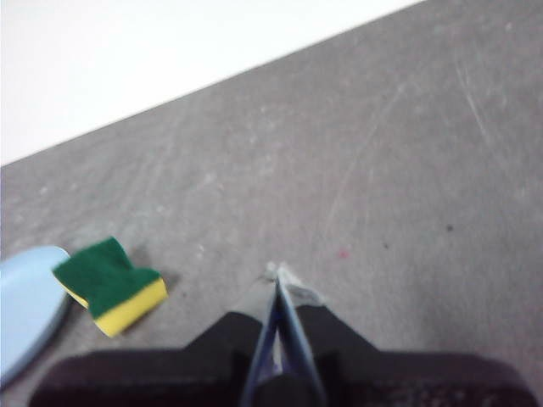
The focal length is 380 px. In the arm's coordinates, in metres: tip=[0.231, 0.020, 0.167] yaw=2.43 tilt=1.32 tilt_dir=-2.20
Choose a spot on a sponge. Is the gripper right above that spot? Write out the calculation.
Sponge: pixel (98, 275)
Spot straight below the gripper: below the image
Error right in the image ≈ -0.222 m
Error up in the image ≈ 0.175 m
Image right, in the arm's axes = (cos(yaw), sin(yaw)) = (cos(2.43), sin(2.43)) = (-0.757, 0.653)
Image up, in the arm's axes = (-sin(yaw), cos(yaw)) = (-0.653, -0.757)
Move = error right × image right + error up × image up = -0.222 × (-0.757, 0.653) + 0.175 × (-0.653, -0.757) = (0.054, -0.277) m
Goal = tip + move = (0.231, 0.020) + (0.054, -0.277) = (0.285, -0.257) m
Length of the move = √(0.054² + (-0.277)²) = 0.282 m
Lined up (within 0.02 m)? 0.282 ≥ 0.02, so no
